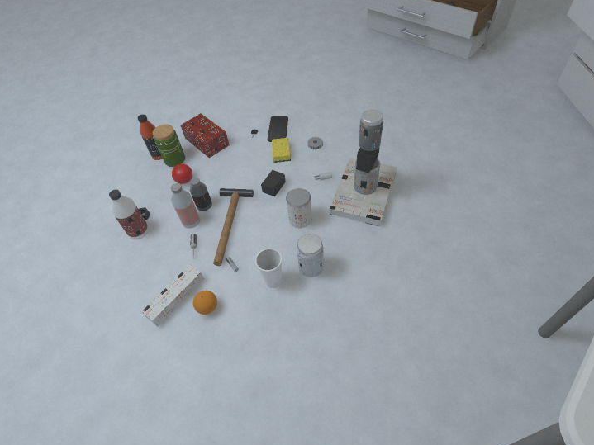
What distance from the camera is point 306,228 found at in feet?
4.05

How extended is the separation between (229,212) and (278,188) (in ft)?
0.61

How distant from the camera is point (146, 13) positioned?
2206 millimetres

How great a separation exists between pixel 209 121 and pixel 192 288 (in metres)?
0.67

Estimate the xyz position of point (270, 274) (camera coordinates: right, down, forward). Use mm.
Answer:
(-69, 136, 1040)

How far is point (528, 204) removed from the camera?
1235 mm

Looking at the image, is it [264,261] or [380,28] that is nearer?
[264,261]

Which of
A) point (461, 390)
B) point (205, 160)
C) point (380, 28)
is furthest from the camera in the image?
point (380, 28)

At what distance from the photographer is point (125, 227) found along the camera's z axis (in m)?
1.20

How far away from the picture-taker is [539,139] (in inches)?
55.19

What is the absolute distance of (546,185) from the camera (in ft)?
4.18

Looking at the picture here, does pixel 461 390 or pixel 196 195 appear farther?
pixel 196 195

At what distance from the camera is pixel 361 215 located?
1.22m

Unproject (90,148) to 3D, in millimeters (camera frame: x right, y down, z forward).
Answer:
(-803, -289, 1536)

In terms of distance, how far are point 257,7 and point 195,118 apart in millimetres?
1045

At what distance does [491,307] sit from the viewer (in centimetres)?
104.3

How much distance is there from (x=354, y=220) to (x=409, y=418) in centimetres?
56.5

